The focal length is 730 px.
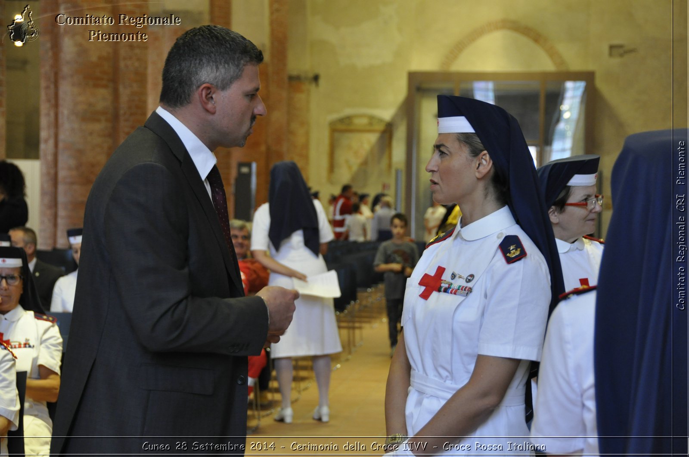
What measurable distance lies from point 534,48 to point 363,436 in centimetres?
1967

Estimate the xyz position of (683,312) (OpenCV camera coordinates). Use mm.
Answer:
(659, 164, 1425)

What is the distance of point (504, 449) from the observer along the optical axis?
2154 millimetres

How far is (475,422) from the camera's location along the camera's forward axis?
212 cm

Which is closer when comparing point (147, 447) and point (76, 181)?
point (147, 447)

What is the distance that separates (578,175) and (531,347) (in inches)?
55.3

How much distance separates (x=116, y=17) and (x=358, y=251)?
6.03 m

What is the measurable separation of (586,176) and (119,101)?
353 inches

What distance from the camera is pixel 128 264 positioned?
1.85 m

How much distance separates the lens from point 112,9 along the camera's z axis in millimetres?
10070

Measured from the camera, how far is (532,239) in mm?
2262

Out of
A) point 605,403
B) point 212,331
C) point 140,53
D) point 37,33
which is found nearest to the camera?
point 605,403

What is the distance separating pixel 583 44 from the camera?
22875 millimetres

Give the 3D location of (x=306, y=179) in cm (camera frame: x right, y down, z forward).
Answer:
(-133, -170, 2562)

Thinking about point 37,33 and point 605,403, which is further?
point 37,33

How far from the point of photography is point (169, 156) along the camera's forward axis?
201 centimetres

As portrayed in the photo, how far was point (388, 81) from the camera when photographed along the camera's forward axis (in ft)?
82.1

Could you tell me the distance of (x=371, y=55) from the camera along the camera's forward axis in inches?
985

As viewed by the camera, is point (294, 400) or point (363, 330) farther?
point (363, 330)

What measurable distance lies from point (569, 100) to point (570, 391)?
20.8m

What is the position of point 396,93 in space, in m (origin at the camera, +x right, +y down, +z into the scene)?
(1.79, -4.61, 25.03)

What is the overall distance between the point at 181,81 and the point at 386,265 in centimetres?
741

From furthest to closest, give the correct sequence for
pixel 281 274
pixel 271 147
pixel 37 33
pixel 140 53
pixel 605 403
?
1. pixel 271 147
2. pixel 140 53
3. pixel 281 274
4. pixel 37 33
5. pixel 605 403
